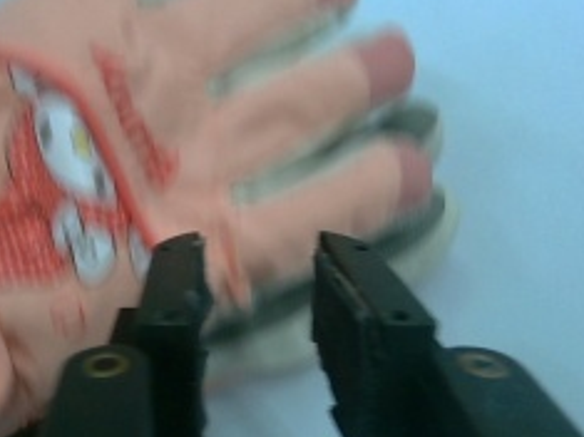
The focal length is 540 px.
1. What's the as-the-crow-flies distance from point (411, 338) to point (570, 137), in mm? Digits only.
183
2. Where in the image can you see a glove?
(60, 199)
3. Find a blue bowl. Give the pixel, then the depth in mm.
Not found
